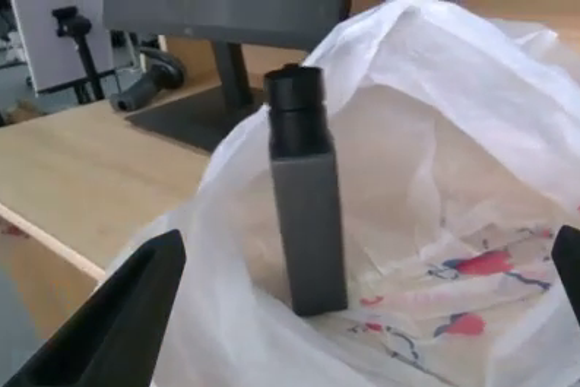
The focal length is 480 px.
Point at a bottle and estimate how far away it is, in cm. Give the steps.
Position in the image: (307, 190)
Endpoints: (292, 64), (319, 314)
Size in pixels = √((319 - 292)² + (314 - 64)²) = 251 px
Physical size ≈ 14.3 cm
Depth = focal length · physical size / size in pixels = 480 · 14.3 / 251 = 27.3 cm
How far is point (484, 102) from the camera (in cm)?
32.0
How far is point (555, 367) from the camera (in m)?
0.209
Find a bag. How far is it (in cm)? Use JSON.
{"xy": [531, 364], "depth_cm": 21.1}
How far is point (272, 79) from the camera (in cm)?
24.8
